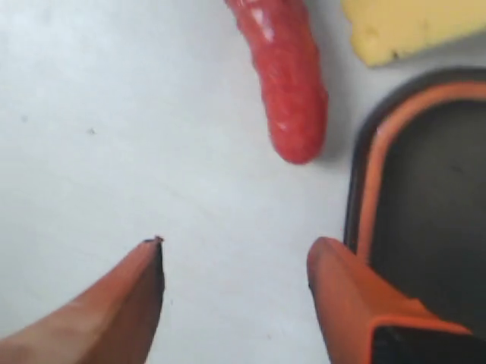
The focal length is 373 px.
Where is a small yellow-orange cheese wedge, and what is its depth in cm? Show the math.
Position in the image: (402, 27)
Opposite edges: (352, 33), (475, 33)
Span in pixels = 475 - 352 = 123 px
True span ≈ 4.8 cm
Distance from the camera = focal length · true span / span in pixels = 373 · 4.8 / 123 = 14.6 cm
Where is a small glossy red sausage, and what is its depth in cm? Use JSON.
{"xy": [285, 84], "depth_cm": 15.0}
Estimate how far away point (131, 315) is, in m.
0.08
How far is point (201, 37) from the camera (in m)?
0.18
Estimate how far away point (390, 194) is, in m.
0.18
